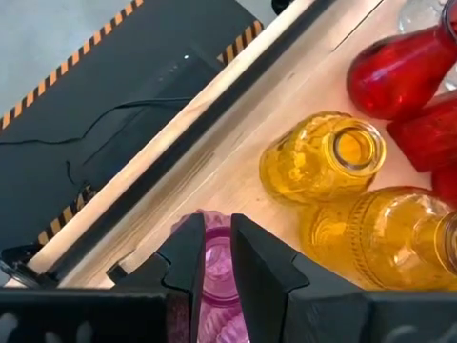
Relative to the jaws, the side-to-side position of the red vase at (449, 131) is 7.4 in right.
The lateral offset of the yellow vase at (322, 162) from the gripper fingertips is 2.7 in right.
For the fingertips to be even with the yellow vase at (322, 162), the arm must advance 3.2 in.
Projected onto the approach axis, the distance from the fingertips to the red vase at (449, 131) comes to 5.4 in.
